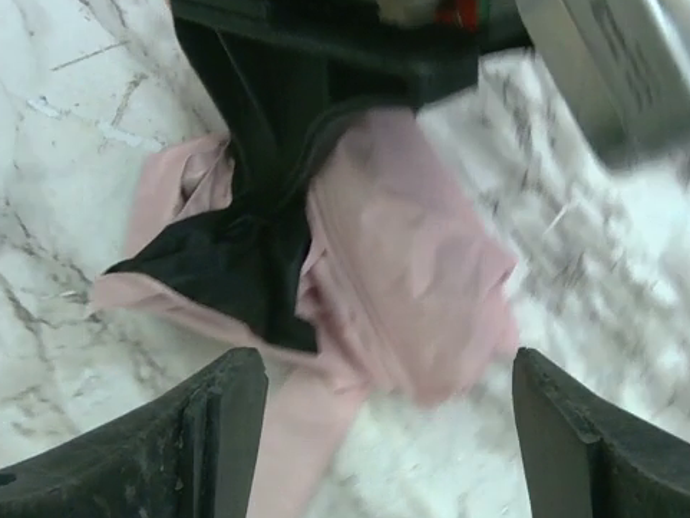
Prompt: How far is the spot at pixel [603, 65] from where the picture was taken? (in metres) Use a full sentence.
Response: From where the picture was taken, the spot at pixel [603, 65] is about 0.110 m away.

Prompt: Which is closest to the camera between the spot at pixel [532, 332] and the spot at pixel [174, 287]? Use a full sentence.
Response: Weighing the spot at pixel [532, 332] against the spot at pixel [174, 287] for camera distance, the nearer is the spot at pixel [174, 287].

Prompt: Looking at this photo, would you say the spot at pixel [175, 118] is nearer to the camera than the spot at pixel [277, 99]? Answer yes or no.
Response: No.

Prompt: The spot at pixel [247, 359] is how far from the spot at pixel [277, 99]? (in metres) Use a full sentence.
Response: The vector from the spot at pixel [277, 99] to the spot at pixel [247, 359] has a length of 0.092 m.

